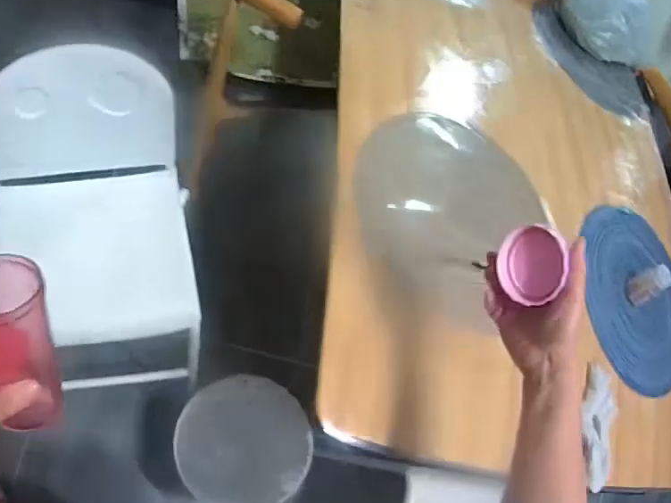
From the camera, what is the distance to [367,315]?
671mm

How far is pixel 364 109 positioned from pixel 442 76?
0.201m

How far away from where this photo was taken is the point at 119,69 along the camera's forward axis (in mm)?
709

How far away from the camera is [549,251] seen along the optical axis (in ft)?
1.624

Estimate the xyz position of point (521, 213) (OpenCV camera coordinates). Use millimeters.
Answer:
(312, -63, 871)

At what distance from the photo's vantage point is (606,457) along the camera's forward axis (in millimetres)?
708

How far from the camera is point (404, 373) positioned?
26.74 inches

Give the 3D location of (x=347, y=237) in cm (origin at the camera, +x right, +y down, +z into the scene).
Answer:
(1.6, -1.8, 70.3)

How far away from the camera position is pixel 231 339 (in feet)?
3.789

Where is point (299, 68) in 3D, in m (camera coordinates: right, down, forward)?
(-0.062, -0.414, 1.220)

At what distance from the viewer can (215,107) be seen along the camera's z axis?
1.096 meters

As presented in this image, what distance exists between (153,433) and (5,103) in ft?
2.572

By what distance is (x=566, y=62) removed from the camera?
1.107m

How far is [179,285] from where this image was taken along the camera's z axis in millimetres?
807
